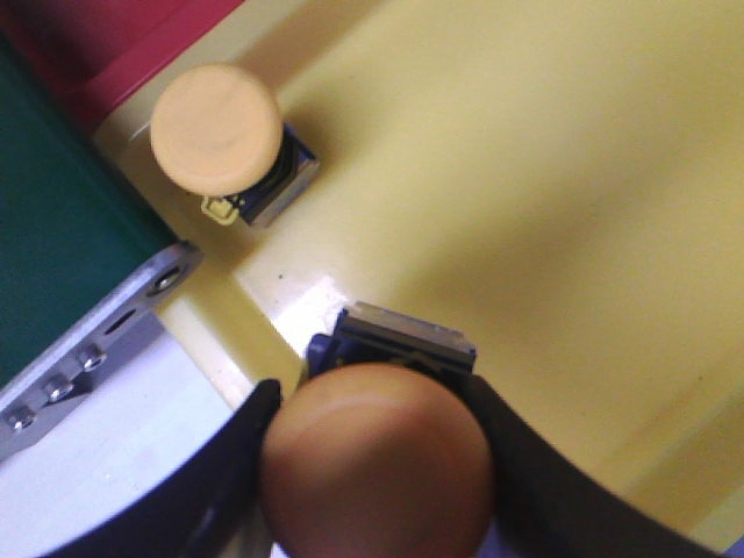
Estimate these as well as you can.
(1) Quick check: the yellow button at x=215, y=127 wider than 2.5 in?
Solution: No.
